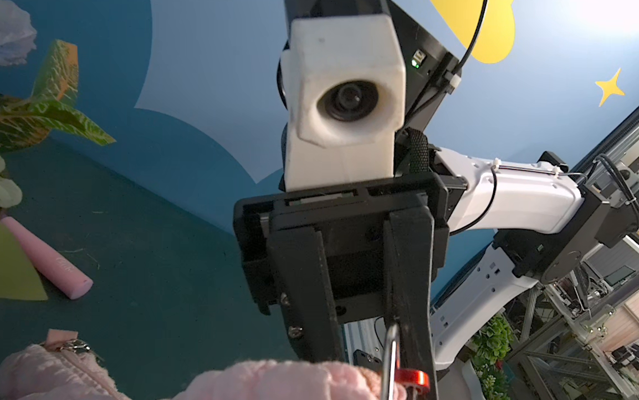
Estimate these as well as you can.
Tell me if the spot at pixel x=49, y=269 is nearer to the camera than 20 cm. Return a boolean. False
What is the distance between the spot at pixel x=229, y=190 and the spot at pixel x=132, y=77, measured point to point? 20.0 cm.
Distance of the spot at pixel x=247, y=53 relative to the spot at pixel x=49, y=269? 35.5 cm.
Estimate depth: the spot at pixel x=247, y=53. 59.2 cm.
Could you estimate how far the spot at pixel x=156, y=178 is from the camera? 66.2 cm.
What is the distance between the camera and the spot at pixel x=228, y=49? 58.9 cm.
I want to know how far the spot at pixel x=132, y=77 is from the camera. 59.7 cm.
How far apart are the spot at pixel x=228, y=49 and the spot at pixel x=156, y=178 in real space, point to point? 22.8 cm.
